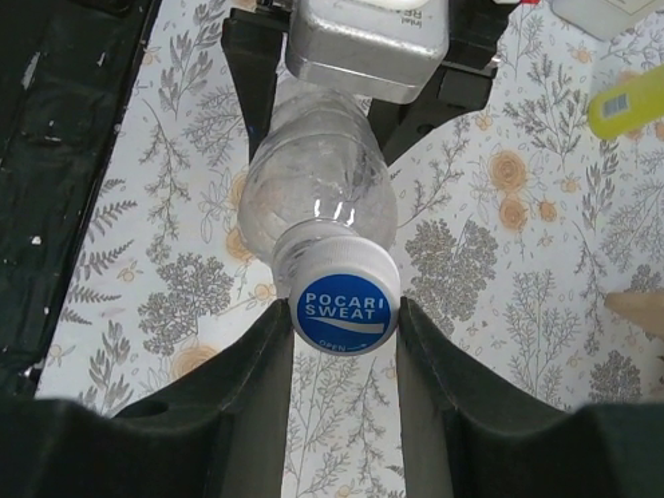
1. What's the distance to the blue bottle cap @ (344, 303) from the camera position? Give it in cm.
13.5 centimeters
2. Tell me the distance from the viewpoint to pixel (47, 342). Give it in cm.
39.2 centimeters
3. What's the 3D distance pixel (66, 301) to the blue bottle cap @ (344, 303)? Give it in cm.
32.7 centimeters
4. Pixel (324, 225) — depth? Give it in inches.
6.5 inches
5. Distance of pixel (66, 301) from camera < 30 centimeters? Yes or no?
no
